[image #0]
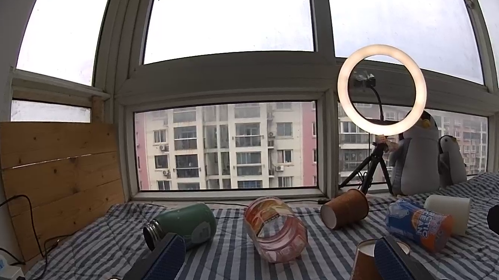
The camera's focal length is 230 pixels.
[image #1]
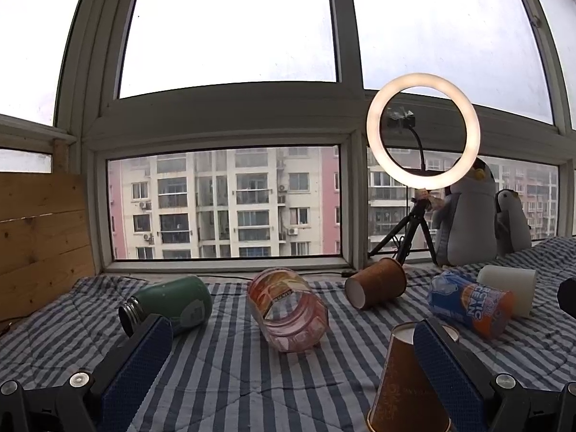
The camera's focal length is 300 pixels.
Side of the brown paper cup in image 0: right.
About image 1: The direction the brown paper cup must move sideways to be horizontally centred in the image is left.
